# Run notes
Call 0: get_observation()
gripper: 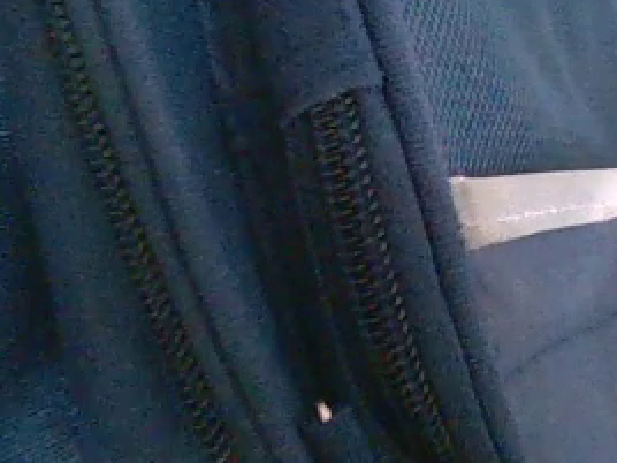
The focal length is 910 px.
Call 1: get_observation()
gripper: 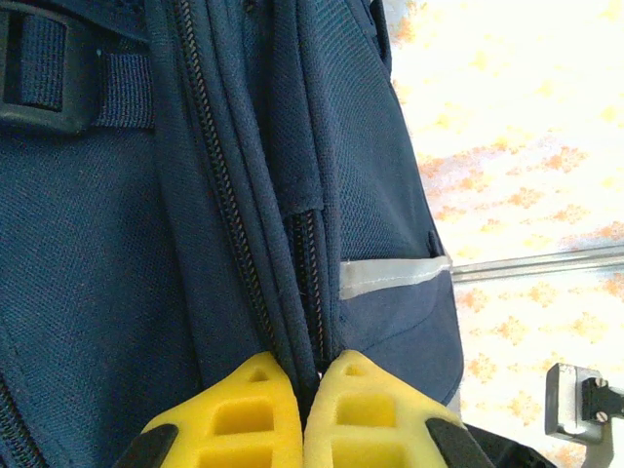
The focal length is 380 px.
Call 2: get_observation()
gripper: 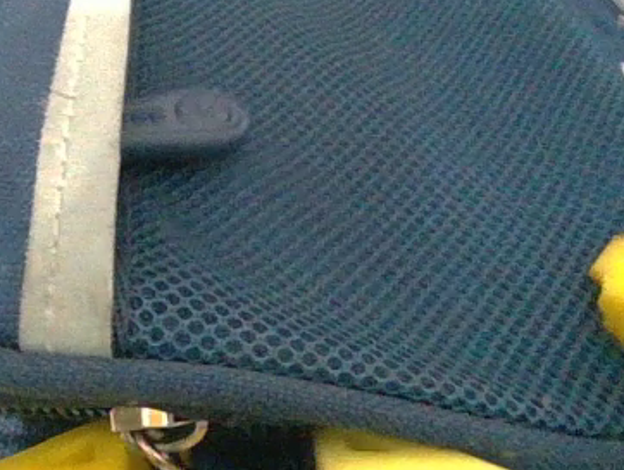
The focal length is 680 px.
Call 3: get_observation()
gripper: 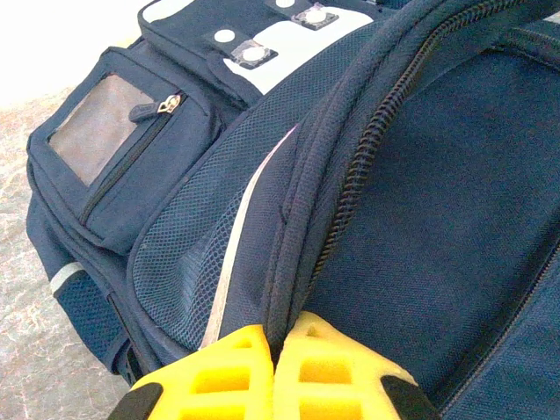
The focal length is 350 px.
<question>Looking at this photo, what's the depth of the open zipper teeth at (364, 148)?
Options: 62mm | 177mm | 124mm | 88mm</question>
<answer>88mm</answer>
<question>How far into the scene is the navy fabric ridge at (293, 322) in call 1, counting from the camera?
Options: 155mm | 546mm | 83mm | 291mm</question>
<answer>83mm</answer>
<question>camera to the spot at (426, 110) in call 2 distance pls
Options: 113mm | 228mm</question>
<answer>113mm</answer>
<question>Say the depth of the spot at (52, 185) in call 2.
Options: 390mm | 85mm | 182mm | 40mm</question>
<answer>85mm</answer>
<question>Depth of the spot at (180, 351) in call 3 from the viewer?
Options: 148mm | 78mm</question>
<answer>148mm</answer>
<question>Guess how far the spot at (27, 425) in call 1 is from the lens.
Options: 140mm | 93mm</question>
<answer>93mm</answer>
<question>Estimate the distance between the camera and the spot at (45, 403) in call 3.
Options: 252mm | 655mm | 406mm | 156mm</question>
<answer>252mm</answer>
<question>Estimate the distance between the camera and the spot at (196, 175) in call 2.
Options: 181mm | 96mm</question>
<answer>96mm</answer>
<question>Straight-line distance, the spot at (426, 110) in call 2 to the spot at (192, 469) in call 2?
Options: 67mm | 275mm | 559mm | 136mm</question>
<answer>67mm</answer>
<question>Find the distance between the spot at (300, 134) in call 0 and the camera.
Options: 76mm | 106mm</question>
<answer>106mm</answer>
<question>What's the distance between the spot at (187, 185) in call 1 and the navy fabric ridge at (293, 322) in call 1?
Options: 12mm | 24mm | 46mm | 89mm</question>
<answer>46mm</answer>
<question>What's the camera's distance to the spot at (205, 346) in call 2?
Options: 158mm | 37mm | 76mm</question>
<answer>76mm</answer>
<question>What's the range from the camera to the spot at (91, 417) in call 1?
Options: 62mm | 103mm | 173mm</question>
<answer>103mm</answer>
